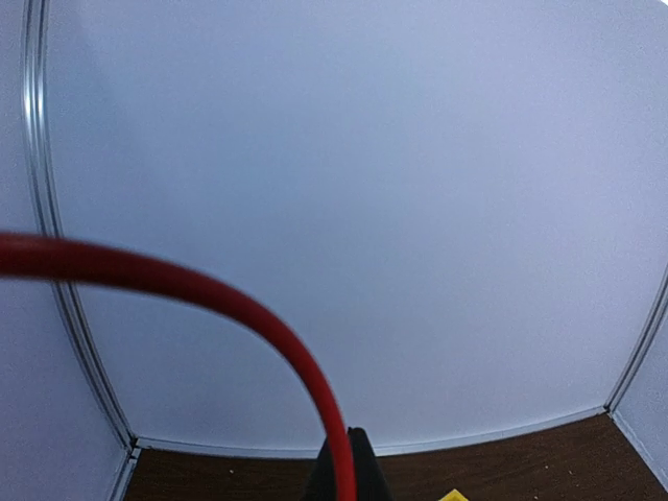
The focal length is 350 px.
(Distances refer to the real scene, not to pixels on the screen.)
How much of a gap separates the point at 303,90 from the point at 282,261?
23.1 centimetres

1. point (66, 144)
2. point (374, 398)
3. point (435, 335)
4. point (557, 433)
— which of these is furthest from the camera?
point (557, 433)

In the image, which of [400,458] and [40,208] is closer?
[40,208]

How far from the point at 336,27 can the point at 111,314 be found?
1.800 ft

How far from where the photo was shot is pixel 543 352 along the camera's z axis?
1.971 feet

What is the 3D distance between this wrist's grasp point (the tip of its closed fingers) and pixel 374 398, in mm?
543

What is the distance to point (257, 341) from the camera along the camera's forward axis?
533 mm

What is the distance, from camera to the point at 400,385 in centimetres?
59.1

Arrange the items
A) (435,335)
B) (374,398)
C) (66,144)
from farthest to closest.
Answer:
(374,398), (435,335), (66,144)

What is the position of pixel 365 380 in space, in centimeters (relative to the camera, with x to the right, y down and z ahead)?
(3.9, 20.4, 57.9)

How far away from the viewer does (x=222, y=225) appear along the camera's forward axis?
0.458m

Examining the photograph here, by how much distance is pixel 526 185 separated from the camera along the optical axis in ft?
1.539

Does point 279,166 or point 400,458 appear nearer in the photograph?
point 279,166

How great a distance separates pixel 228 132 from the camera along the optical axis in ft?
1.346

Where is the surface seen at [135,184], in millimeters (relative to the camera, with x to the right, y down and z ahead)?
(-288, -107, 421)

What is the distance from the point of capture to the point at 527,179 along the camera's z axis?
1.527 feet

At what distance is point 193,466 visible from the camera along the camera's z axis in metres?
0.560

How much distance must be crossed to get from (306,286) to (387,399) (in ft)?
0.889

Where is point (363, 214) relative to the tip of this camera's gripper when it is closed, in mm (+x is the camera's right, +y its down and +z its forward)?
(27, -116, 375)

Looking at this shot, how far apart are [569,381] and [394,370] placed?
0.437 meters

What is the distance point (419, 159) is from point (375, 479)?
0.431 m

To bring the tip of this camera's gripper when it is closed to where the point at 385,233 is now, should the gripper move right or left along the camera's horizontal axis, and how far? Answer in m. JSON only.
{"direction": "right", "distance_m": 0.058}

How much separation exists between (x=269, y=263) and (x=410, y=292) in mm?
212

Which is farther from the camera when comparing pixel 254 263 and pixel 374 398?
pixel 374 398

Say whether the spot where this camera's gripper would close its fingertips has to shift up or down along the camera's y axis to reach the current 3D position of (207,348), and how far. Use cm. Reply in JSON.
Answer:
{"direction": "down", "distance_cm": 8.8}

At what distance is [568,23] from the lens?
370 mm

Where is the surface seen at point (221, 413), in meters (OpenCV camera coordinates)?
(-0.227, 0.285, 0.589)
